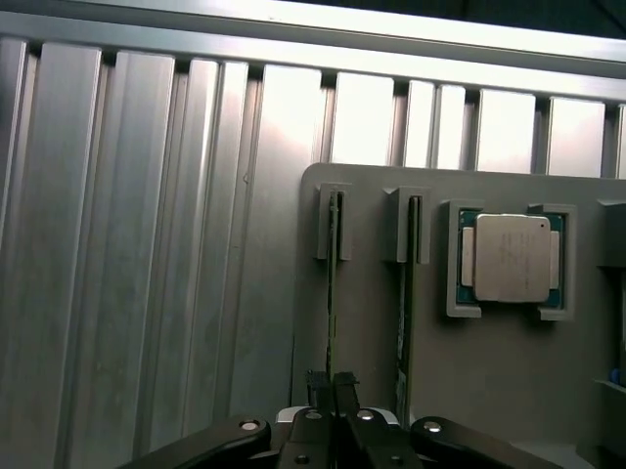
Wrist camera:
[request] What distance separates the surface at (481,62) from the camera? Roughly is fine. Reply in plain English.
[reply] Depth: 21 cm.
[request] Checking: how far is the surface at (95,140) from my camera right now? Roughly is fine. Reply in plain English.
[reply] I'd estimate 20 cm.
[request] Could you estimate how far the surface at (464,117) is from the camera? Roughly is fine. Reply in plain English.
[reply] That's 21 cm.
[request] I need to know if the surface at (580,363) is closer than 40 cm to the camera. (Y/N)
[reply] Y
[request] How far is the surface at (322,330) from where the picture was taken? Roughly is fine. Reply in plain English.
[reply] The surface at (322,330) sits about 20 cm away.
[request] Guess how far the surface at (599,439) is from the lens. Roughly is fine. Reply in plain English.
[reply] The surface at (599,439) sits about 20 cm away.
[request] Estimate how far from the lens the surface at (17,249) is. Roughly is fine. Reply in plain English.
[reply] Close to 20 cm.
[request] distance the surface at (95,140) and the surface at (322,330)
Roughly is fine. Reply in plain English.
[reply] 16 cm
